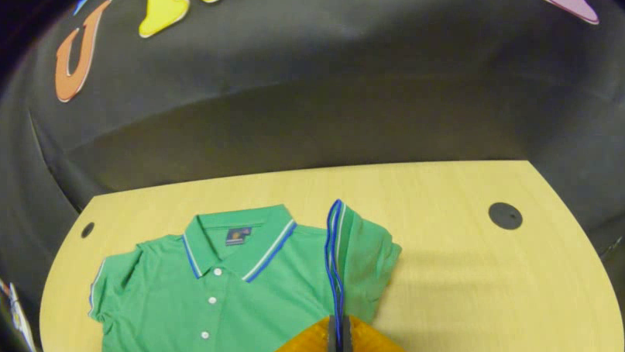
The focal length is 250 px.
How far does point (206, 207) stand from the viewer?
394 millimetres

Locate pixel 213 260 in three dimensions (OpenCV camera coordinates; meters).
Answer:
(-0.129, 0.115, 0.283)

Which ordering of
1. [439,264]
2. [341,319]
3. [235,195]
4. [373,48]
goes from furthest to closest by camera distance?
[235,195] > [373,48] > [439,264] > [341,319]

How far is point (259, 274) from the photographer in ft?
0.84

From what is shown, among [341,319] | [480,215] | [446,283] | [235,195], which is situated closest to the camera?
[341,319]

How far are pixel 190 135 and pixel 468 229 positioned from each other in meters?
0.45

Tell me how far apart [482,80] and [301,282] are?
0.37 metres

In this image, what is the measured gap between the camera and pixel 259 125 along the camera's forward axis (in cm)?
36.2

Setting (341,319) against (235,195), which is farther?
(235,195)

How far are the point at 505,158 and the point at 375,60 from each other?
32.3 cm

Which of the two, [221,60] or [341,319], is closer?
[341,319]

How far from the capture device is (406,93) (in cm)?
29.8

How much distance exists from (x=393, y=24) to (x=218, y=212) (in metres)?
0.38

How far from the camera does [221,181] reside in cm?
45.3

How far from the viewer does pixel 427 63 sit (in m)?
0.26

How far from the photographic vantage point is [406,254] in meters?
0.25

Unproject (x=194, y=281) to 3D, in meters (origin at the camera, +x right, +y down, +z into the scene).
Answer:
(-0.155, 0.141, 0.263)

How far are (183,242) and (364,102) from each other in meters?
0.34

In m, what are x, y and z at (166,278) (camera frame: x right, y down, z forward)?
(-0.204, 0.145, 0.269)

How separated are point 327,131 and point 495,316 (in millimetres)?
345

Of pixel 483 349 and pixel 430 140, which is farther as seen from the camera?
pixel 430 140

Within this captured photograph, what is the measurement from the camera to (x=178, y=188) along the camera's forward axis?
0.46 m

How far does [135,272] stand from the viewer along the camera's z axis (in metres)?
0.28
